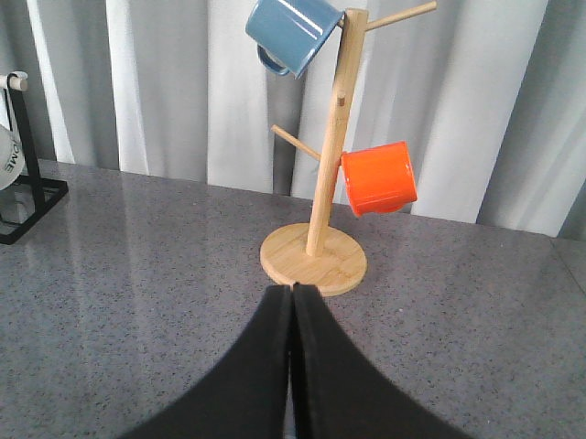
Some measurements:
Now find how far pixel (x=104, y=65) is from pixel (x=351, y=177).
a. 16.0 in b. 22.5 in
a

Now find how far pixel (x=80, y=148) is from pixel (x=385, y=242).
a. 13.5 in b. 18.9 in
b

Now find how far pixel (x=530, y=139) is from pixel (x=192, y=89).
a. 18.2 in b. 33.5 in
a

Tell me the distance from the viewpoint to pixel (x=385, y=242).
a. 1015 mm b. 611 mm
b

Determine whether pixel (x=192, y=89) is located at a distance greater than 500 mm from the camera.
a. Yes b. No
a

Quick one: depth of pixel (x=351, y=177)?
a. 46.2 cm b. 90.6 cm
a

